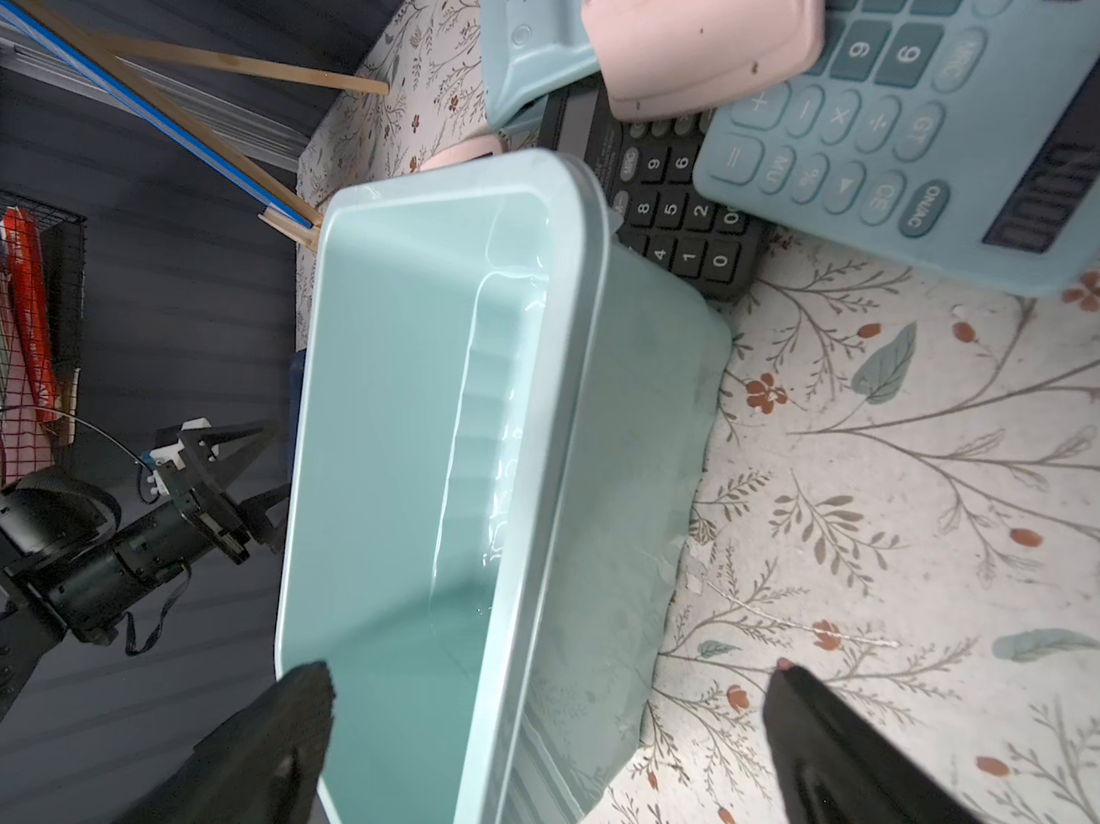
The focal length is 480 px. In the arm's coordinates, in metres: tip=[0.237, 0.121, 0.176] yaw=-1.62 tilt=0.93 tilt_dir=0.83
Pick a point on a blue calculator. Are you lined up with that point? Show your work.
Blue calculator: at (980, 134)
Going straight down, the gripper lands at: (832, 564)
Offset right in the picture ≈ 0.059 m
Offset up in the picture ≈ 0.144 m
Picture right, in the arm's axes = (cos(yaw), sin(yaw)) = (cos(-1.62), sin(-1.62)) = (-0.049, -0.999)
Picture up, in the arm's axes = (-sin(yaw), cos(yaw)) = (0.999, -0.049)
Move = offset right × picture right + offset up × picture up = 0.059 × (-0.049, -0.999) + 0.144 × (0.999, -0.049) = (0.141, -0.066) m
Goal = tip + move = (0.237, 0.121) + (0.141, -0.066) = (0.378, 0.055) m
Length of the move = √(0.141² + (-0.066)²) = 0.156 m
Lined up (within 0.02 m)? 0.156 ≥ 0.02, so no
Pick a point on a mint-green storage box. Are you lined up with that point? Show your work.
Mint-green storage box: at (519, 359)
Going straight down, the gripper lands at: (832, 564)
Offset right in the picture ≈ -0.199 m
Offset up in the picture ≈ 0.109 m
Picture right, in the arm's axes = (cos(yaw), sin(yaw)) = (cos(-1.62), sin(-1.62)) = (-0.049, -0.999)
Picture up, in the arm's axes = (-sin(yaw), cos(yaw)) = (0.999, -0.049)
Move = offset right × picture right + offset up × picture up = -0.199 × (-0.049, -0.999) + 0.109 × (0.999, -0.049) = (0.119, 0.193) m
Goal = tip + move = (0.237, 0.121) + (0.119, 0.193) = (0.356, 0.314) m
Length of the move = √(0.119² + 0.193²) = 0.227 m
Lined up (within 0.02 m)? 0.227 ≥ 0.02, so no
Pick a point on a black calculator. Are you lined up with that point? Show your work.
Black calculator: at (699, 238)
Going straight down, the gripper lands at: (832, 564)
Offset right in the picture ≈ -0.050 m
Offset up in the picture ≈ 0.148 m
Picture right, in the arm's axes = (cos(yaw), sin(yaw)) = (cos(-1.62), sin(-1.62)) = (-0.049, -0.999)
Picture up, in the arm's axes = (-sin(yaw), cos(yaw)) = (0.999, -0.049)
Move = offset right × picture right + offset up × picture up = -0.050 × (-0.049, -0.999) + 0.148 × (0.999, -0.049) = (0.150, 0.043) m
Goal = tip + move = (0.237, 0.121) + (0.150, 0.043) = (0.387, 0.164) m
Length of the move = √(0.150² + 0.043²) = 0.156 m
Lined up (within 0.02 m)? 0.156 ≥ 0.02, so no
